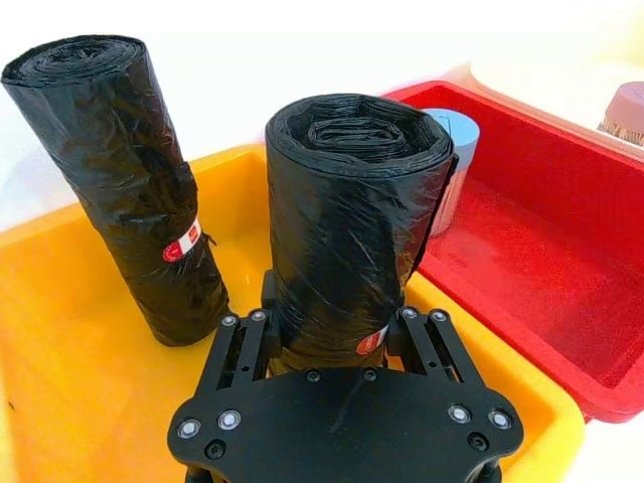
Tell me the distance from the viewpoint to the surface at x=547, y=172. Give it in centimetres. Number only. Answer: 29.1
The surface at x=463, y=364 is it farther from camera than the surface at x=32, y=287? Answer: No
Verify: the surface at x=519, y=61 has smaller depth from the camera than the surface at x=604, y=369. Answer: No
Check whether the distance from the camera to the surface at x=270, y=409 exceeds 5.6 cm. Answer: Yes
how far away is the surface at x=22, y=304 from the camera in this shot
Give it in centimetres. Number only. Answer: 21.7
